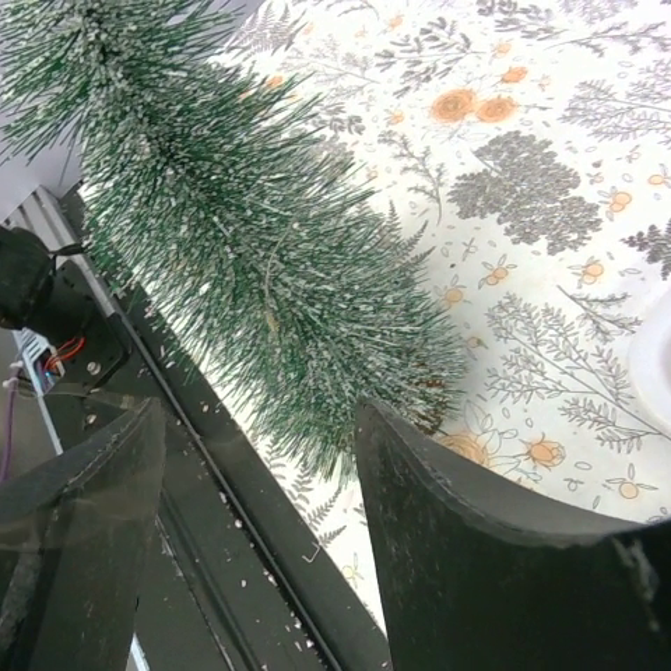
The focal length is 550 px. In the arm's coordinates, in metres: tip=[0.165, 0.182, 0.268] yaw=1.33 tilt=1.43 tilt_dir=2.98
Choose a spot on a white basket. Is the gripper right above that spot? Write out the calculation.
White basket: at (666, 364)
Spot straight below the gripper: (453, 554)
Gap right in the picture ≈ 0.126 m
Gap up in the picture ≈ 0.055 m
Picture right, in the arm's axes = (cos(yaw), sin(yaw)) = (cos(1.33), sin(1.33)) = (0.238, 0.971)
Picture up, in the arm's axes = (-sin(yaw), cos(yaw)) = (-0.971, 0.238)
Move = gap right · picture right + gap up · picture up = 0.126 · (0.238, 0.971) + 0.055 · (-0.971, 0.238) = (-0.023, 0.135) m
Target = tip + move = (0.165, 0.182) + (-0.023, 0.135) = (0.142, 0.317) m
Distance to move = √((-0.023)² + 0.135²) = 0.137 m
Lined up (within 0.02 m)? 0.137 ≥ 0.02, so no
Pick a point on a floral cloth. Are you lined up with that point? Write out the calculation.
Floral cloth: at (529, 133)
Spot straight below the gripper: (453, 554)
Gap right in the picture ≈ 0.121 m
Gap up in the picture ≈ 0.314 m
Picture right, in the arm's axes = (cos(yaw), sin(yaw)) = (cos(1.33), sin(1.33)) = (0.238, 0.971)
Picture up, in the arm's axes = (-sin(yaw), cos(yaw)) = (-0.971, 0.238)
Move = gap right · picture right + gap up · picture up = 0.121 · (0.238, 0.971) + 0.314 · (-0.971, 0.238) = (-0.276, 0.192) m
Target = tip + move = (0.165, 0.182) + (-0.276, 0.192) = (-0.111, 0.374) m
Distance to move = √((-0.276)² + 0.192²) = 0.336 m
Lined up (within 0.02 m)? 0.336 ≥ 0.02, so no
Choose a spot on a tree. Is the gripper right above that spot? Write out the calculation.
Tree: at (287, 287)
Spot straight below the gripper: (453, 554)
Gap right in the picture ≈ -0.021 m
Gap up in the picture ≈ 0.093 m
Picture right, in the arm's axes = (cos(yaw), sin(yaw)) = (cos(1.33), sin(1.33)) = (0.238, 0.971)
Picture up, in the arm's axes = (-sin(yaw), cos(yaw)) = (-0.971, 0.238)
Move = gap right · picture right + gap up · picture up = -0.021 · (0.238, 0.971) + 0.093 · (-0.971, 0.238) = (-0.095, 0.002) m
Target = tip + move = (0.165, 0.182) + (-0.095, 0.002) = (0.070, 0.184) m
Distance to move = √((-0.095)² + 0.002²) = 0.095 m
Lined up (within 0.02 m)? 0.095 ≥ 0.02, so no
